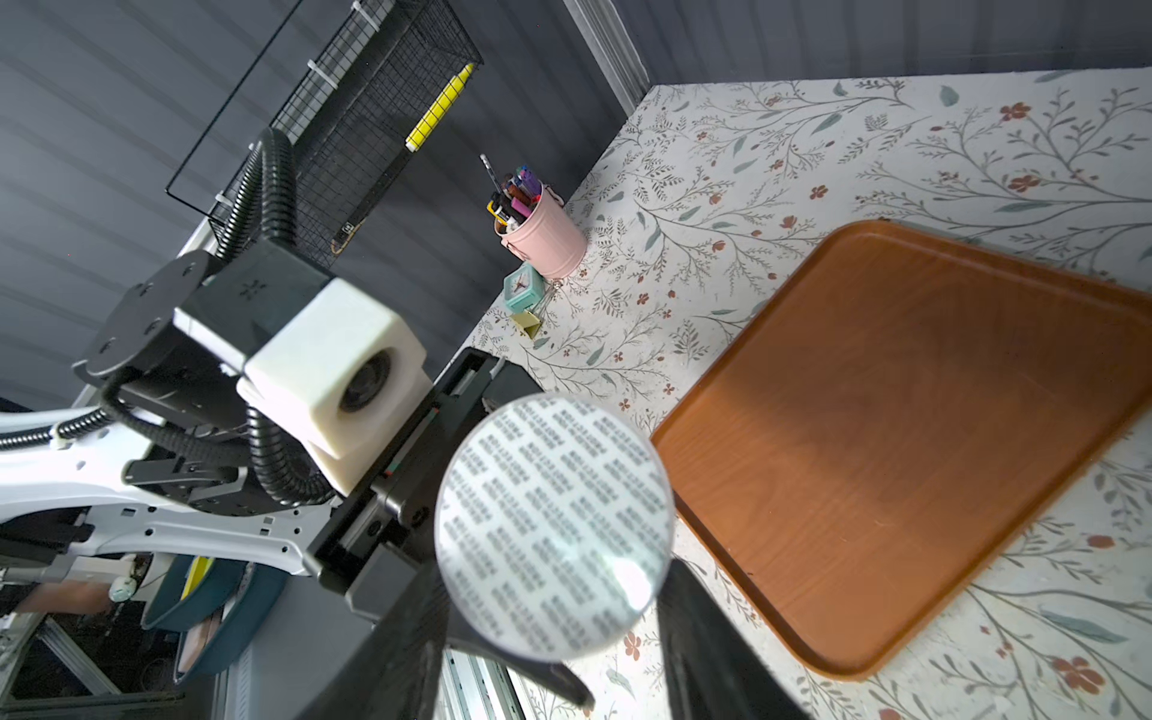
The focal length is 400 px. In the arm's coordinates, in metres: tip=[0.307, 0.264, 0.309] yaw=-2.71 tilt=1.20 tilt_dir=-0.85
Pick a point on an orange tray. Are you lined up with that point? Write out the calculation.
Orange tray: pixel (926, 386)
Spot straight below the gripper: (560, 583)
Error right in the picture ≈ 0.134 m
Error up in the picture ≈ 0.146 m
Picture right, in the arm's axes = (cos(yaw), sin(yaw)) = (cos(-2.71), sin(-2.71)) = (-0.908, -0.418)
Picture up, in the arm's axes = (-sin(yaw), cos(yaw)) = (0.418, -0.908)
Move = error right × picture right + error up × picture up = 0.134 × (-0.908, -0.418) + 0.146 × (0.418, -0.908) = (-0.061, -0.189) m
New position = tip + move = (0.307, 0.264) + (-0.061, -0.189) = (0.246, 0.075) m
Length of the move = √((-0.061)² + (-0.189)²) = 0.199 m
Lined up (within 0.02 m)? 0.199 ≥ 0.02, so no
